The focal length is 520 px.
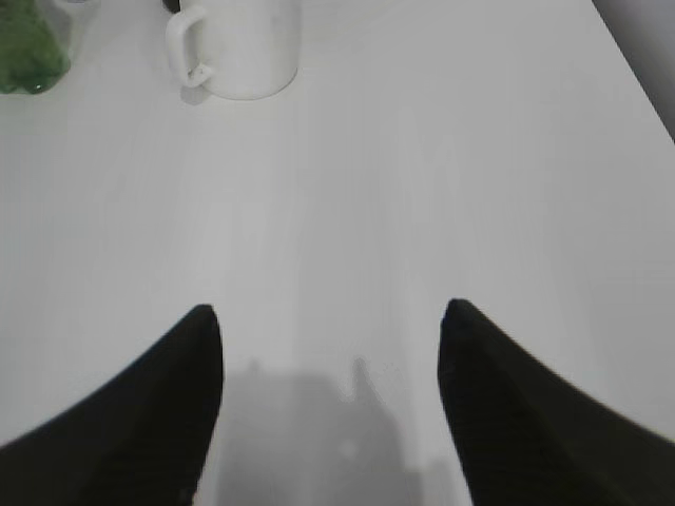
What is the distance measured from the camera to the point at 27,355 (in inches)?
11.44

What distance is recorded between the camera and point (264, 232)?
1.117 ft

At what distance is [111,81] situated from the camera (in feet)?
1.373

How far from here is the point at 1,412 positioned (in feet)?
0.896

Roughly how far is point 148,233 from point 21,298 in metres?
0.080

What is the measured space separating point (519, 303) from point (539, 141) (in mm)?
142

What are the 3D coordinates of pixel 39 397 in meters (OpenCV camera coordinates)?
(-0.160, 0.088, 0.278)

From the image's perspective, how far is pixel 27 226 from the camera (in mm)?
337

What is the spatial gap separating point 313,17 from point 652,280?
13.71 inches

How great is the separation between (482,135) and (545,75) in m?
0.095

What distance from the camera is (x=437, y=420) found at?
0.909ft

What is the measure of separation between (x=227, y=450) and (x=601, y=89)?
39.1 centimetres

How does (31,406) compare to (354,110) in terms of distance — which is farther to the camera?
(354,110)

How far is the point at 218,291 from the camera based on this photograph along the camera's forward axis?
0.316m

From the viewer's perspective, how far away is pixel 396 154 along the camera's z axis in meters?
0.382

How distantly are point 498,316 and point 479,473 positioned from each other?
0.225 metres

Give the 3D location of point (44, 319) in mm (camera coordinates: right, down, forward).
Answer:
(-171, 50, 302)

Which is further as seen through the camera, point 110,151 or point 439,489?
point 110,151

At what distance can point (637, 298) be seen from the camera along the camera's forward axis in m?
0.322

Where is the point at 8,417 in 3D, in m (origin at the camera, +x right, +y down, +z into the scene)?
(-0.173, 0.096, 0.272)

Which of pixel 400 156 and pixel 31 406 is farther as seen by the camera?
pixel 400 156
